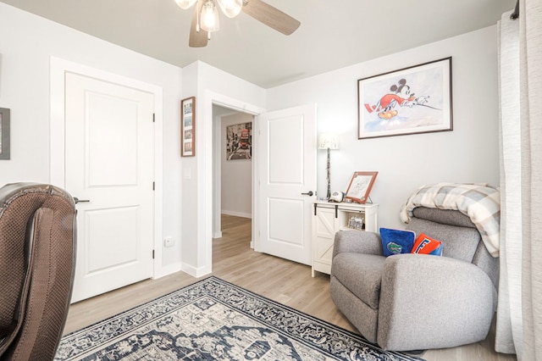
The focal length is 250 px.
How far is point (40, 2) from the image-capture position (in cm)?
189

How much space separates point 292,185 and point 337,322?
67.6 inches

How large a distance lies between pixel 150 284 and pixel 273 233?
63.1 inches

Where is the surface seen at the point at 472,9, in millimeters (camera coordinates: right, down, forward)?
(1577, -1333, 1980)

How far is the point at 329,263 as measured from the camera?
2.78m

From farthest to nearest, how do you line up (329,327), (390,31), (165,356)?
1. (390,31)
2. (329,327)
3. (165,356)

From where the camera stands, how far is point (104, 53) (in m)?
2.43

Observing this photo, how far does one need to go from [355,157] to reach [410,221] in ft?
3.13

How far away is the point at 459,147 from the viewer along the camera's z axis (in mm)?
2361

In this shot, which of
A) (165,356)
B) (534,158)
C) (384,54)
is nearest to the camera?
(534,158)

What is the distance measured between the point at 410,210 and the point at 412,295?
104cm

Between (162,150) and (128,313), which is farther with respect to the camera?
(162,150)

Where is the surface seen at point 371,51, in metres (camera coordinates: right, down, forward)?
(1.05, -1.35, 2.65)

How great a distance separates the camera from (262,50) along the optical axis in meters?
2.62

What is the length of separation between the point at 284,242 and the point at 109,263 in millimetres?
1986

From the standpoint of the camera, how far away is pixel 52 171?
7.03ft

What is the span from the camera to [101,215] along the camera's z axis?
2.43 meters

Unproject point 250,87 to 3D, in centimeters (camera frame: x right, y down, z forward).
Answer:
(-29, -129, 354)

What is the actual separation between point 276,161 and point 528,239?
2.65 m

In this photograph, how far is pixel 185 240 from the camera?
119 inches

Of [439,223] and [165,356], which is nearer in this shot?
[165,356]

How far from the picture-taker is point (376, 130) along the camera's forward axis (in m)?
2.81

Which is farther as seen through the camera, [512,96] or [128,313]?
[128,313]
